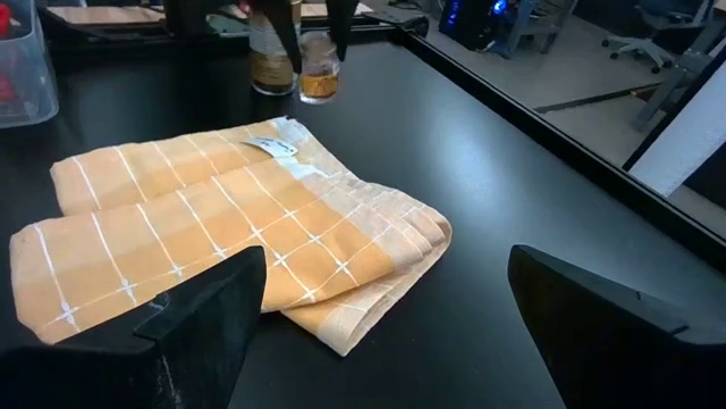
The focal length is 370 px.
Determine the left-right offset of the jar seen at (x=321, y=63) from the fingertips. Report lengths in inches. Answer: left 1.9 inches
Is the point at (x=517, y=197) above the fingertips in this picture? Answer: yes
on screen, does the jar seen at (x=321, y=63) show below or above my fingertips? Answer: above
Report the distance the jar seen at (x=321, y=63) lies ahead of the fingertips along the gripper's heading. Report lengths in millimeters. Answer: about 279 millimeters
